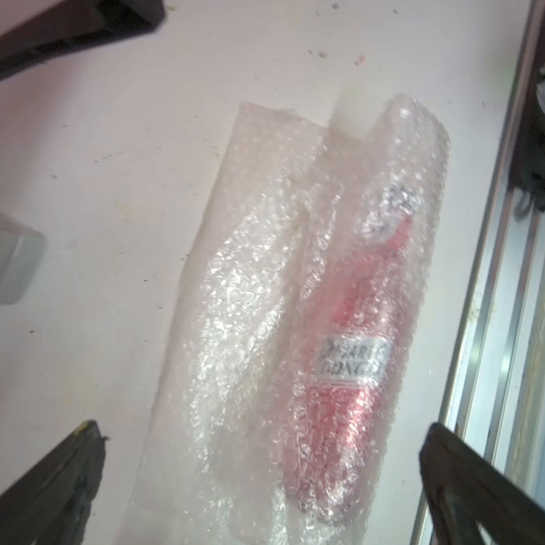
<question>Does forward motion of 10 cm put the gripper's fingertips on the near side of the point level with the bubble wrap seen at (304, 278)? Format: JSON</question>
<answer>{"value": true}</answer>
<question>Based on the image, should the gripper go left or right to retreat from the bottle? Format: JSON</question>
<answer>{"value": "left"}</answer>
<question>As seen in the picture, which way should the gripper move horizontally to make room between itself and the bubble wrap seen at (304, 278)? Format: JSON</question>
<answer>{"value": "left"}</answer>
